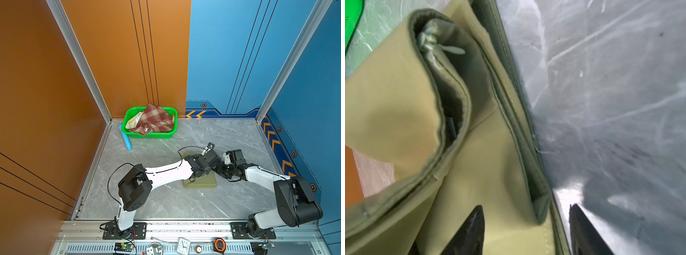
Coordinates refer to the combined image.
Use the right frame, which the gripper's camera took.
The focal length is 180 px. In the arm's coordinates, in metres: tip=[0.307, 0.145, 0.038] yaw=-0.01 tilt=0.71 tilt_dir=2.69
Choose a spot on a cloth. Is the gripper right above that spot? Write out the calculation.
Cloth: at (390, 114)
Where the gripper would land: (542, 197)
Gap right in the picture ≈ -0.084 m
Gap up in the picture ≈ 0.046 m
Picture right, in the arm's axes = (cos(yaw), sin(yaw)) = (cos(-0.01), sin(-0.01)) = (1.000, -0.010)
Picture up, in the arm's axes = (-sin(yaw), cos(yaw)) = (0.010, 1.000)
Move = gap right × picture right + gap up × picture up = -0.084 × (1.000, -0.010) + 0.046 × (0.010, 1.000) = (-0.084, 0.047) m
Goal = tip + move = (0.307, 0.145) + (-0.084, 0.047) = (0.223, 0.192) m
Length of the move = √((-0.084)² + 0.047²) = 0.096 m
Lined up (within 0.02 m)? 0.096 ≥ 0.02, so no
